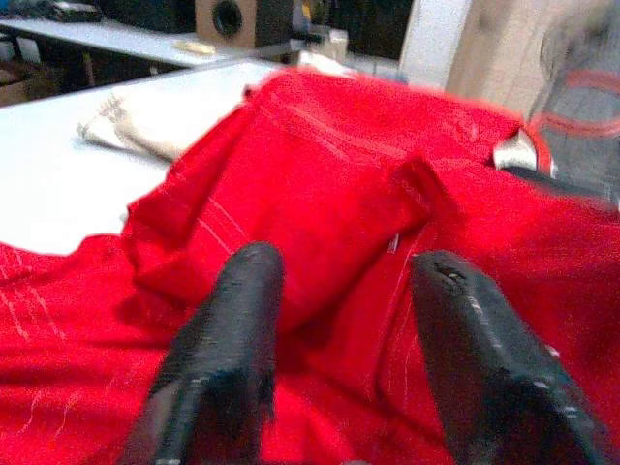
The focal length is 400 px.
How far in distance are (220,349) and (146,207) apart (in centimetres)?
21.6

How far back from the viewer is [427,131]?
218 mm

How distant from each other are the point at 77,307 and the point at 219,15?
103.2 cm

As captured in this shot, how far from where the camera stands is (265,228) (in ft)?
0.631

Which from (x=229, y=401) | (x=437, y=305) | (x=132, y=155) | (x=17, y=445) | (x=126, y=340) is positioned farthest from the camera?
(x=132, y=155)

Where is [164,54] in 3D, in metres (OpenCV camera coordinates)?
(-0.352, -0.416, 0.920)

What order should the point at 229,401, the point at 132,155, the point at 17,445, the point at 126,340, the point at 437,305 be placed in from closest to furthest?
the point at 229,401
the point at 437,305
the point at 17,445
the point at 126,340
the point at 132,155

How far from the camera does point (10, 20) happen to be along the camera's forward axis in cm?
98.4

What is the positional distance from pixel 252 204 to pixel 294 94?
0.308 feet

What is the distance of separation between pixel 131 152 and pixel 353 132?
361mm

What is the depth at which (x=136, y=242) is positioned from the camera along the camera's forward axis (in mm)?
264

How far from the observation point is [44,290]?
0.250 metres

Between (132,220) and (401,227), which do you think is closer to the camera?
(401,227)

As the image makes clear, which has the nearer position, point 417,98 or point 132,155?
point 417,98

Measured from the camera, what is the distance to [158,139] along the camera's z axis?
0.470 metres

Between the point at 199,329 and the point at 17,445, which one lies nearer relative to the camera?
the point at 199,329

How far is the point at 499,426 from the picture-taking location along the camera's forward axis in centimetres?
6.1

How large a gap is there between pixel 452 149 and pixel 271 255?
143mm

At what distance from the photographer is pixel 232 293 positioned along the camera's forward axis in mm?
73

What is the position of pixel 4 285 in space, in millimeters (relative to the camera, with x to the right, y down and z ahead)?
(-204, 35, 257)

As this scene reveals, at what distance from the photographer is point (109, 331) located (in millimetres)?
221

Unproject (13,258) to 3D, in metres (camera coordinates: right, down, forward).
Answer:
(-0.222, 0.019, 0.288)
